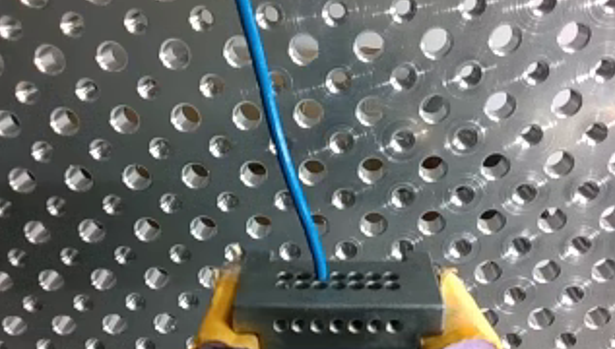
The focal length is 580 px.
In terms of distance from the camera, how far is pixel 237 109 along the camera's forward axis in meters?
0.191

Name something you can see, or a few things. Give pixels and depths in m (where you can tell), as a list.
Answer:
- blue cable (278,126)
- dark connector (336,293): 0.115 m
- perforated table (544,109): 0.183 m

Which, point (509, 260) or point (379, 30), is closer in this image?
point (379, 30)

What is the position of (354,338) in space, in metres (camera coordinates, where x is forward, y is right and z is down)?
(0.113, 0.009, 0.032)

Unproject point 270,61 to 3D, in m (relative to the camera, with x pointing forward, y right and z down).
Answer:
(0.184, -0.011, -0.035)

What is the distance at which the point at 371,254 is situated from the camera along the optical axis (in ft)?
0.676

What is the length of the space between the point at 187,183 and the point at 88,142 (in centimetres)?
3.5

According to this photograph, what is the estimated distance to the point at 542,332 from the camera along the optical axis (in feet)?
0.695

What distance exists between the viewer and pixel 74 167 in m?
0.203

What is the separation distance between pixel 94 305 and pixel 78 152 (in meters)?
0.062

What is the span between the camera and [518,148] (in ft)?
0.615

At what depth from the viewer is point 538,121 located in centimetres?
18.4

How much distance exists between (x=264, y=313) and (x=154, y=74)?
10.3 cm

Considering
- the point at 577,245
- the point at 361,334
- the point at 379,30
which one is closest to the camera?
the point at 361,334

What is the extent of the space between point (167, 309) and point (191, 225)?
0.123 feet

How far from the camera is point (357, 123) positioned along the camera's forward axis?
18.9 centimetres

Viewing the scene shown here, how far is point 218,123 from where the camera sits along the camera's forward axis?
193mm

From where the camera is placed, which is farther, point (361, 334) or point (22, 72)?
point (22, 72)
